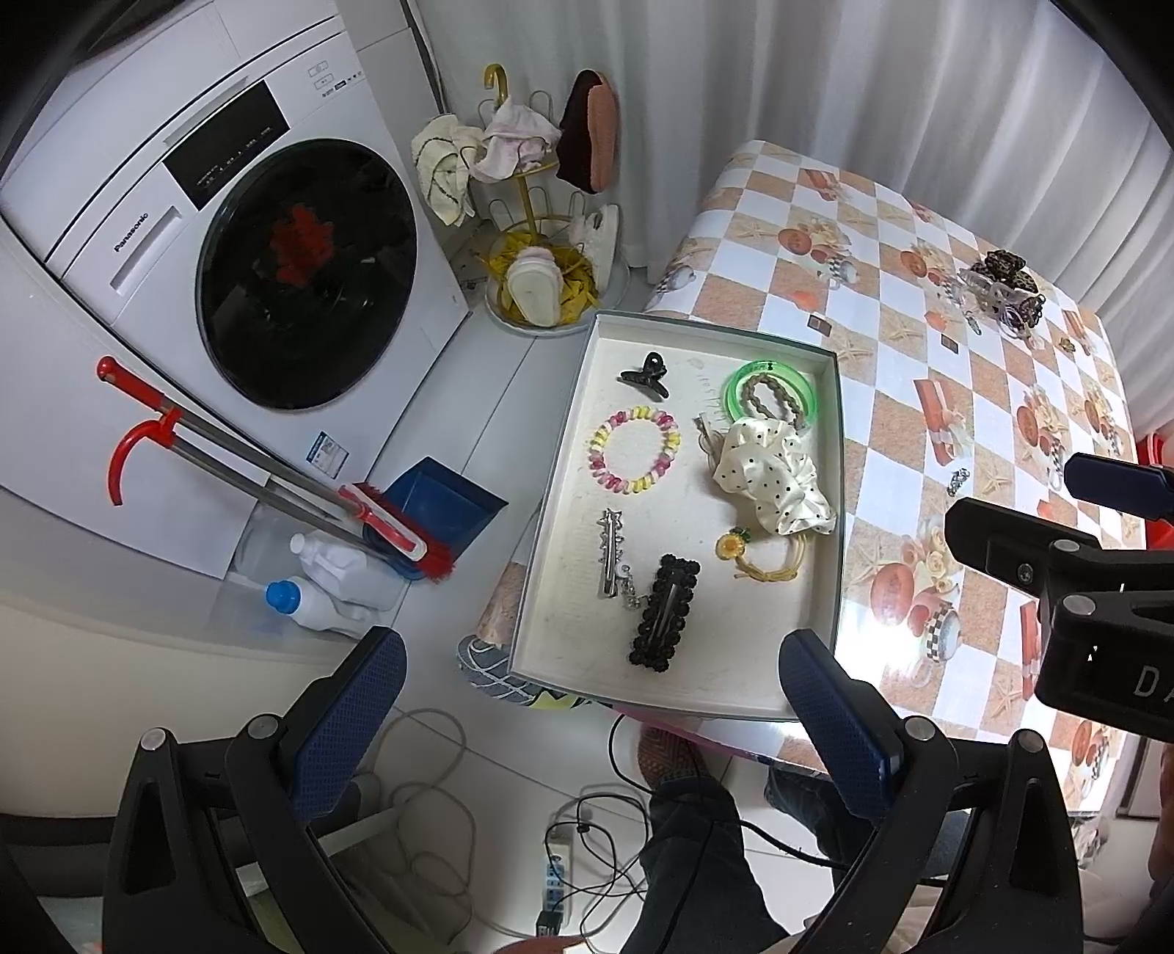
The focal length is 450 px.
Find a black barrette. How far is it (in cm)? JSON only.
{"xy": [658, 634], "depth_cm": 29.6}
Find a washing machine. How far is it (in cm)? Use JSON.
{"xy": [275, 183], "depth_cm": 41.8}
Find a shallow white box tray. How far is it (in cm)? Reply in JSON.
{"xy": [572, 641], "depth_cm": 30.9}
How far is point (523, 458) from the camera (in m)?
1.003
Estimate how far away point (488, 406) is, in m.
1.051
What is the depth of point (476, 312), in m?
1.153
